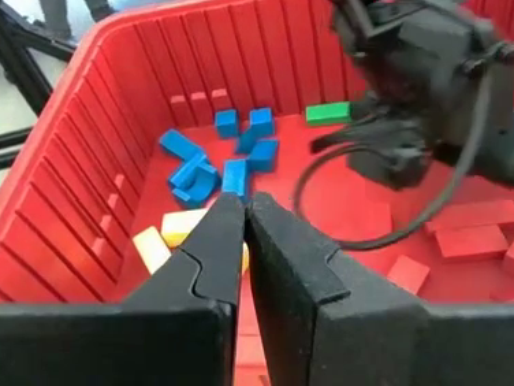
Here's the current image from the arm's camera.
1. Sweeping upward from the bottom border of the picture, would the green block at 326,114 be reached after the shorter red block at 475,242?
Yes
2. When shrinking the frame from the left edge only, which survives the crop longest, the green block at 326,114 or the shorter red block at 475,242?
The shorter red block
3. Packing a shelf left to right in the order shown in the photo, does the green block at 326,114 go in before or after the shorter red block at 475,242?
Before
